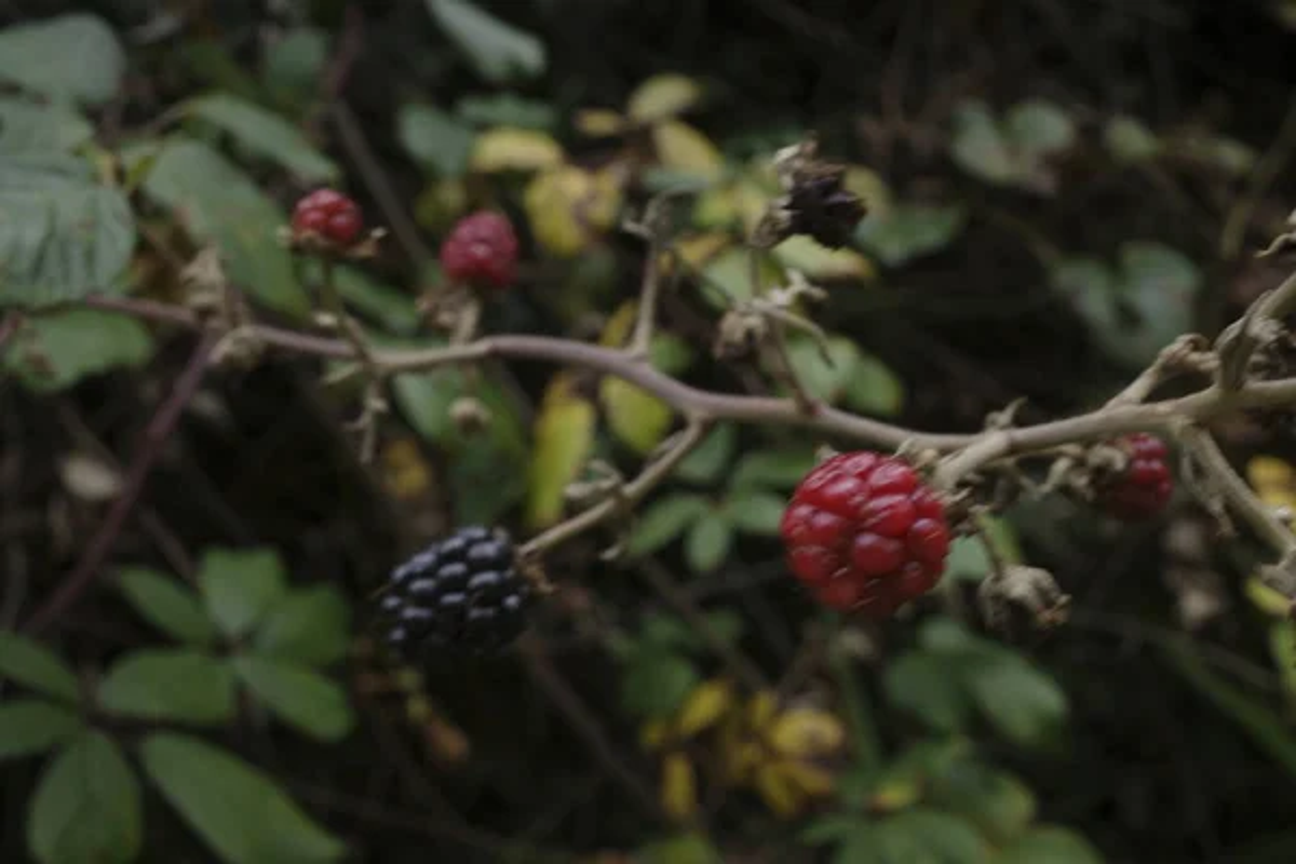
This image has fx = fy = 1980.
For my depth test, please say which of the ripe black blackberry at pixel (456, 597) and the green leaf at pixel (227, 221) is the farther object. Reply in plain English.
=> The green leaf.
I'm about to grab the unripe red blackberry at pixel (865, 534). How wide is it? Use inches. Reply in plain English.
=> Something like 0.7 inches.
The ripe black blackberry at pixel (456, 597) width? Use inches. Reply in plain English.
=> About 0.6 inches.
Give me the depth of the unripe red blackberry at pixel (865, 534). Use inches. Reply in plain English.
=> Approximately 8.2 inches.
